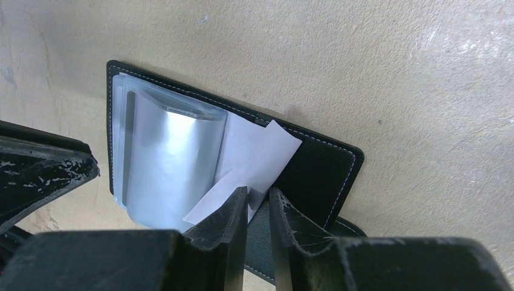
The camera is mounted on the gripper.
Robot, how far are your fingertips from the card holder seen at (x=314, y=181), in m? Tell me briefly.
Roughly 0.033 m.
